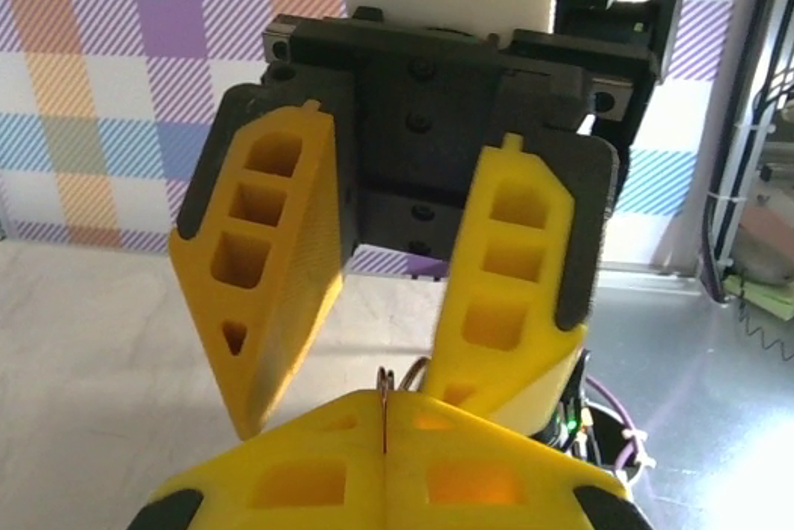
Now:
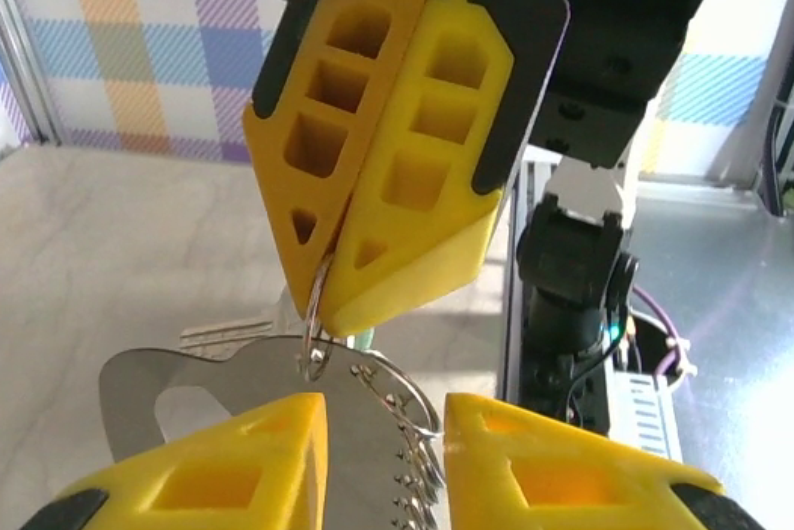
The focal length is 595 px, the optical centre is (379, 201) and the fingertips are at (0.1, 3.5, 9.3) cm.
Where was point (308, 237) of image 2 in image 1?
[240, 348]
